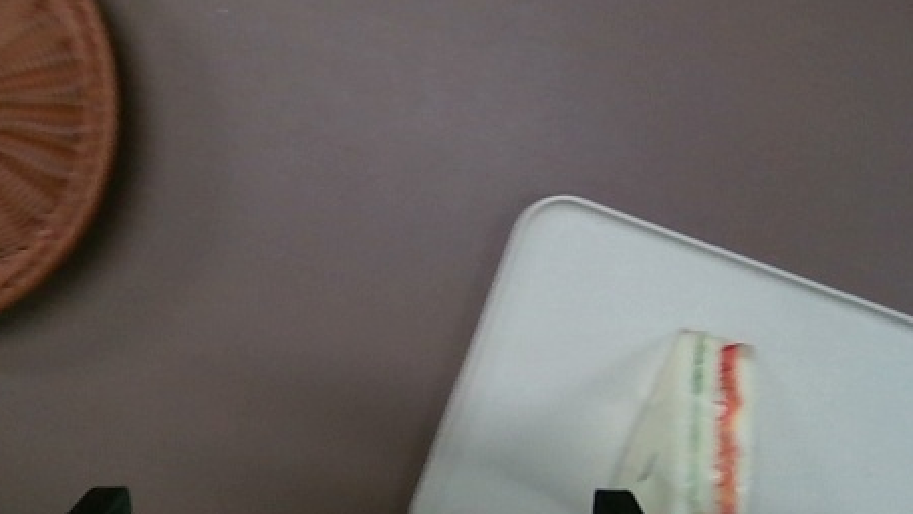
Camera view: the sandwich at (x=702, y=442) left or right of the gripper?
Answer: Right.
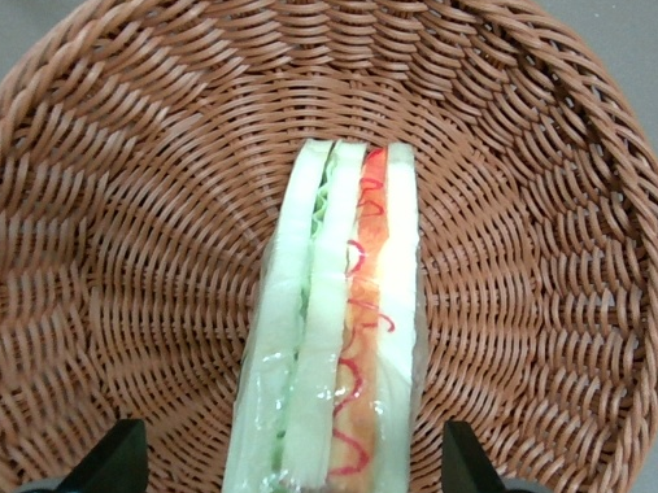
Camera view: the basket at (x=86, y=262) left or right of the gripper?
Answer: Left.
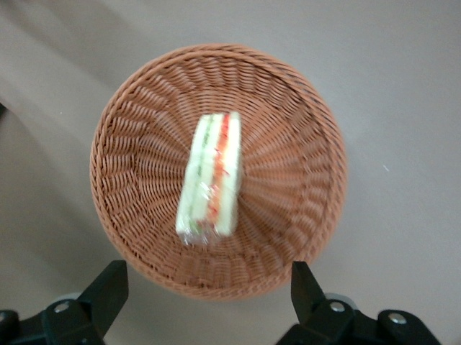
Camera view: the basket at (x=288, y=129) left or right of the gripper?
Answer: Right.
